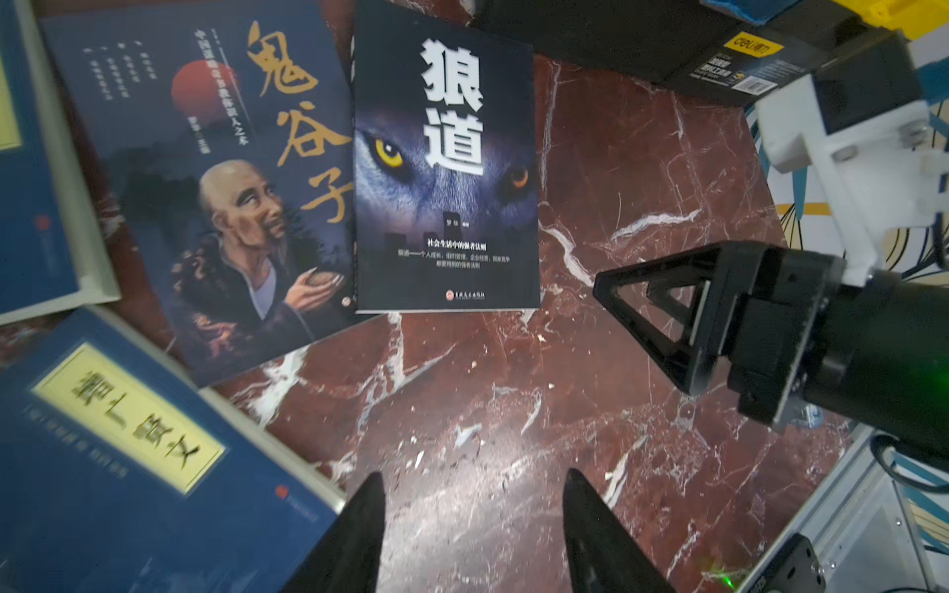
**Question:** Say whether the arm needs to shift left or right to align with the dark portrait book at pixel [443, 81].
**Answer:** left

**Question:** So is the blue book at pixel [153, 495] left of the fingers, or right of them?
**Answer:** left

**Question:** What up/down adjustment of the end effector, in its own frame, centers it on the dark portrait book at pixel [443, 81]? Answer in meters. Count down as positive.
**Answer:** -0.110

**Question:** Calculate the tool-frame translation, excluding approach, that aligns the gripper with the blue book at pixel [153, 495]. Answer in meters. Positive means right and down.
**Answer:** [-0.184, 0.093]

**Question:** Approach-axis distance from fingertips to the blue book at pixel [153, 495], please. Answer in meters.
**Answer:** 0.059

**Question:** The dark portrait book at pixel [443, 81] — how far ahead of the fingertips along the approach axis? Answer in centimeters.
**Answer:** 23.2

